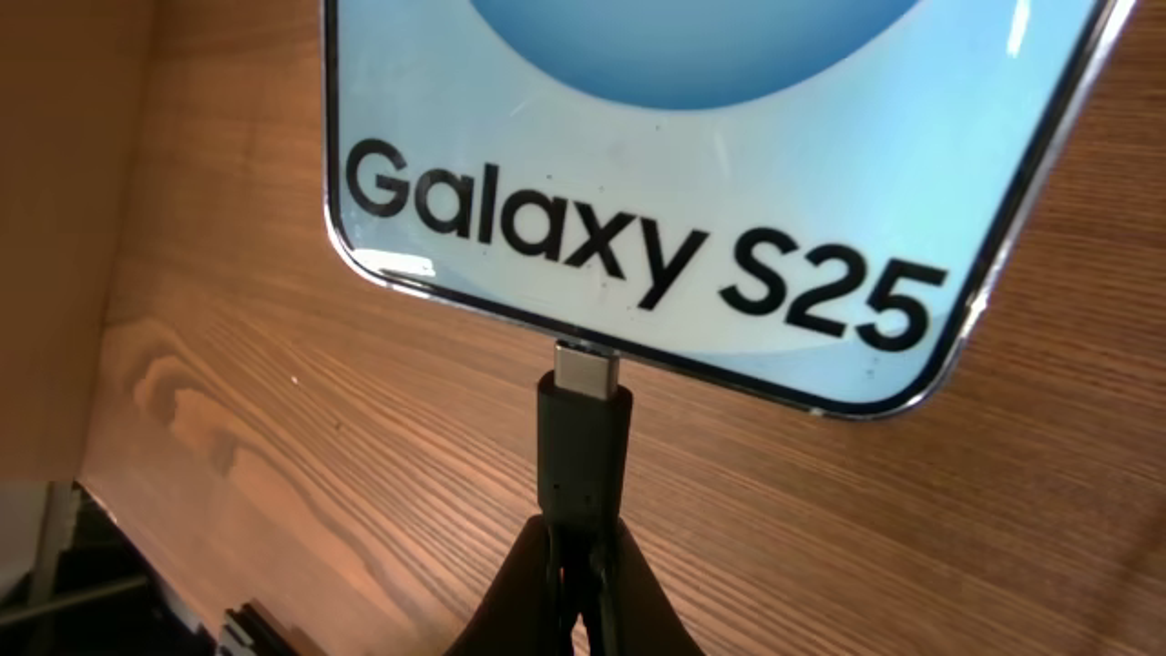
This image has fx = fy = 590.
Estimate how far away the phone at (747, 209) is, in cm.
6.1
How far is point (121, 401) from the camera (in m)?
0.655
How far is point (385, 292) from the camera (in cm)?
42.1
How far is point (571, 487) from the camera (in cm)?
8.3
